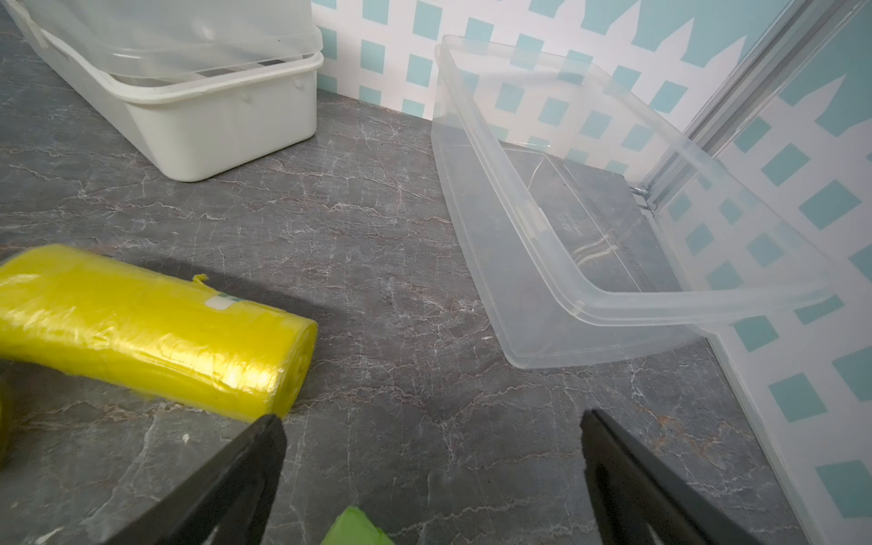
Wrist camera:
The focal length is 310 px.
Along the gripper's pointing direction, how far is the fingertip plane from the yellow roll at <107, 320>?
4.3 centimetres
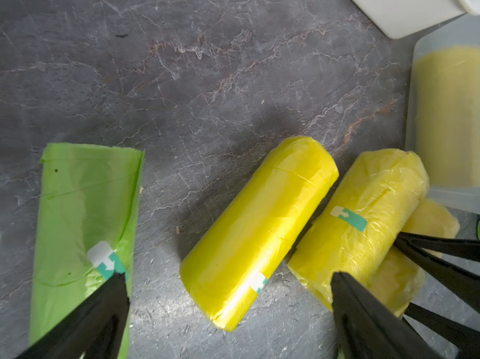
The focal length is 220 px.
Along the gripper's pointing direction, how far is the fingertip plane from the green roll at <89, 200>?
2.9 centimetres
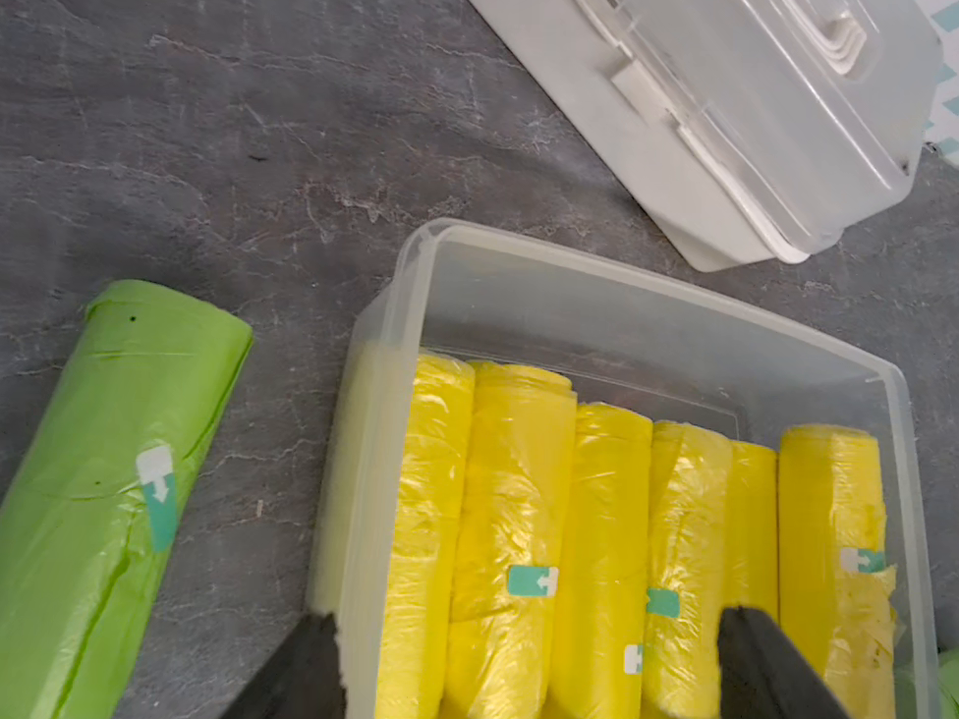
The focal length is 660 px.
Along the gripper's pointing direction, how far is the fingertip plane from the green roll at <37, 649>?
5.4 centimetres
